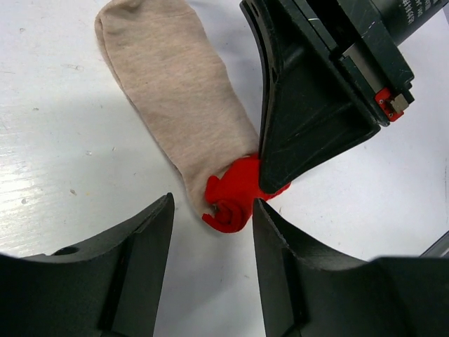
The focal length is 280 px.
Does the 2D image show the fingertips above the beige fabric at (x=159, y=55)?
no
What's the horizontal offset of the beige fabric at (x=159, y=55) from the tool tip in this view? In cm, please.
left 4.2 centimeters
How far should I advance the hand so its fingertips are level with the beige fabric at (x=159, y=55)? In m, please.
around 0.110 meters
